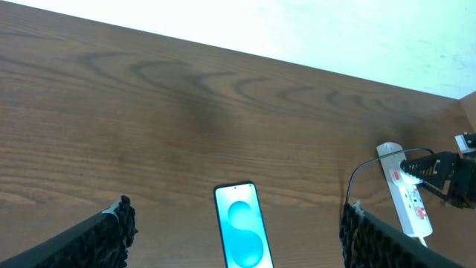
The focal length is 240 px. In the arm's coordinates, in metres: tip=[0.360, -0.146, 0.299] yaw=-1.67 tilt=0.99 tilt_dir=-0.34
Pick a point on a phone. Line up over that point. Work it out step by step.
Phone: pixel (247, 251)
Spot straight below the gripper: (167, 250)
Gap right in the image ≈ 0.121 m
Gap up in the image ≈ 0.000 m
Image right, in the arm's axes = (cos(yaw), sin(yaw)) = (cos(-1.67), sin(-1.67)) = (-0.099, -0.995)
Image up, in the arm's axes = (-sin(yaw), cos(yaw)) = (0.995, -0.099)
Move = gap right × image right + gap up × image up = 0.121 × (-0.099, -0.995) + 0.000 × (0.995, -0.099) = (-0.012, -0.120) m
Target = tip + move = (0.360, -0.146) + (-0.012, -0.120) = (0.348, -0.266) m
Distance to move = √((-0.012)² + (-0.120)²) = 0.121 m
Lined up to begin with (within 0.02 m)? 0.121 ≥ 0.02, so no
